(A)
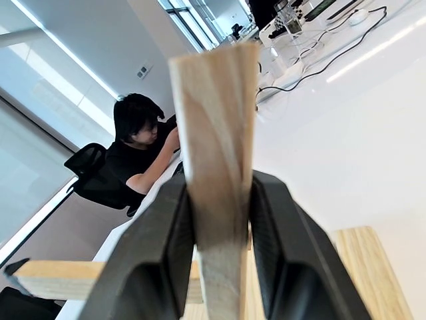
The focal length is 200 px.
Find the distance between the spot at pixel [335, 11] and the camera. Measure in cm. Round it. 86
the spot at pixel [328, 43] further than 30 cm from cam Yes
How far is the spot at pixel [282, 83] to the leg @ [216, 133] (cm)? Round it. 69
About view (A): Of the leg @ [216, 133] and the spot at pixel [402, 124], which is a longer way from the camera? spot at pixel [402, 124]
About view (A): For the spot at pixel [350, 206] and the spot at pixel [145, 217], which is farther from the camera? spot at pixel [350, 206]
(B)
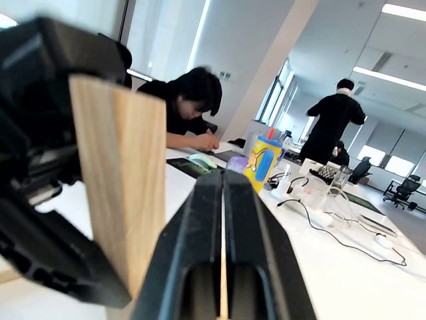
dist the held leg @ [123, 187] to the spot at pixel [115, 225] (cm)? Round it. 2
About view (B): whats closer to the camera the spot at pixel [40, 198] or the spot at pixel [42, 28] spot at pixel [42, 28]
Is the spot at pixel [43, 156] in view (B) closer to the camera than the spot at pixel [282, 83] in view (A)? Yes
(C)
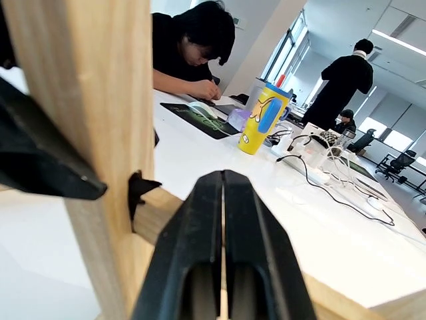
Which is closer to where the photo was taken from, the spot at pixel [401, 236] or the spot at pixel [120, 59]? spot at pixel [120, 59]
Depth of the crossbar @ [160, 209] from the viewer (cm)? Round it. 9
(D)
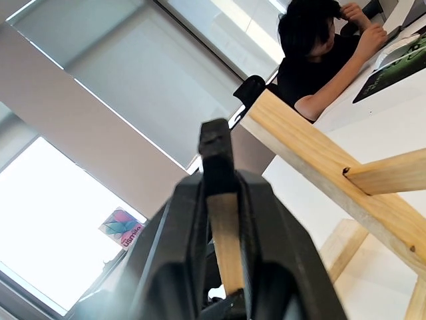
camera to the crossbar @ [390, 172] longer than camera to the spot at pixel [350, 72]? No
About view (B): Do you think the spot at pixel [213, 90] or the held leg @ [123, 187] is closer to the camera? held leg @ [123, 187]
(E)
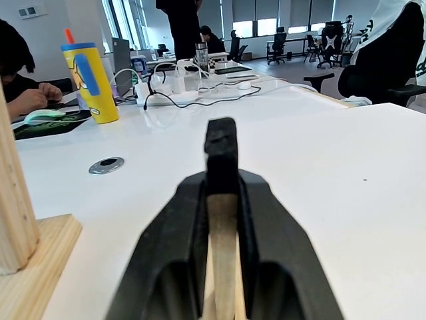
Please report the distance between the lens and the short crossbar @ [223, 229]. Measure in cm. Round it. 9
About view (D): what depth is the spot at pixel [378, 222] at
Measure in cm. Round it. 15
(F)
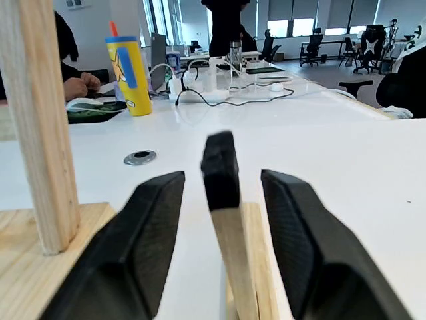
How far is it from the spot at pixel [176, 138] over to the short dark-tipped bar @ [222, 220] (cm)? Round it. 40
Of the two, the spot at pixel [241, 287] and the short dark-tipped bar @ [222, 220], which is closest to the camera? short dark-tipped bar @ [222, 220]
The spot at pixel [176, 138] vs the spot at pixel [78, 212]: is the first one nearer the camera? No
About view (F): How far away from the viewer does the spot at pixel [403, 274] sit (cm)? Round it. 17
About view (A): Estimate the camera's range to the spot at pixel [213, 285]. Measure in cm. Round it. 9
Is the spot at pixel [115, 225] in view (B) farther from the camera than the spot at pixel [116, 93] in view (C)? Yes
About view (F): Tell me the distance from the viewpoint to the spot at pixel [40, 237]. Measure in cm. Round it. 17
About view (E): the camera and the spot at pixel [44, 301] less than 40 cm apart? Yes
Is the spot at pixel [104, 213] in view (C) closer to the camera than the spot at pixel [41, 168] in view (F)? Yes
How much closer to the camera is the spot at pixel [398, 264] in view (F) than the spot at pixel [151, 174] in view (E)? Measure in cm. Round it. 13
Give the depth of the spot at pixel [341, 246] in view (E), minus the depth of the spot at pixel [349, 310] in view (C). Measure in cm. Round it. 9
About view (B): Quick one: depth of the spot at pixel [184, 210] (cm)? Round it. 7
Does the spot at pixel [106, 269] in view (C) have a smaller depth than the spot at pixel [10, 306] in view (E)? Yes
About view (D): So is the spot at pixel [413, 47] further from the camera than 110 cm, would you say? No
